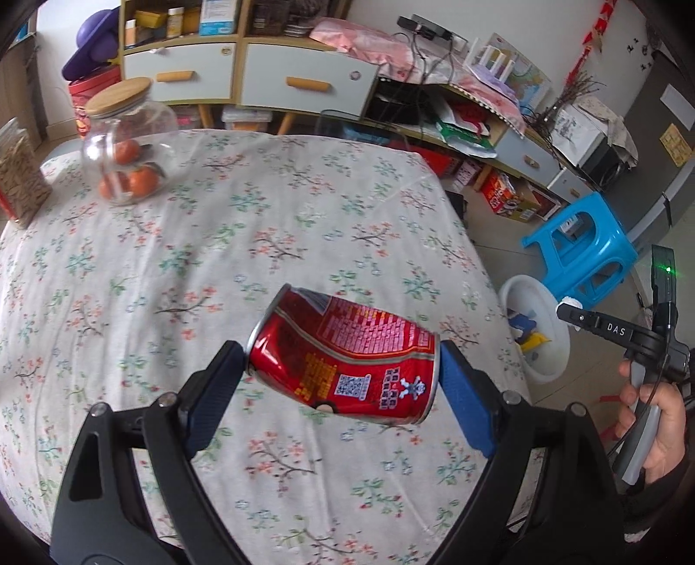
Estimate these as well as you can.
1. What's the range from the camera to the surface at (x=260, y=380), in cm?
10.3 cm
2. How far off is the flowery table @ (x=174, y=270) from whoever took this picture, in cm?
21.6 cm
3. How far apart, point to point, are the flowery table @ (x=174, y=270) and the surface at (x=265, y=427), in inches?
6.3 in
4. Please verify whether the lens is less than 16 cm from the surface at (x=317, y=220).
no
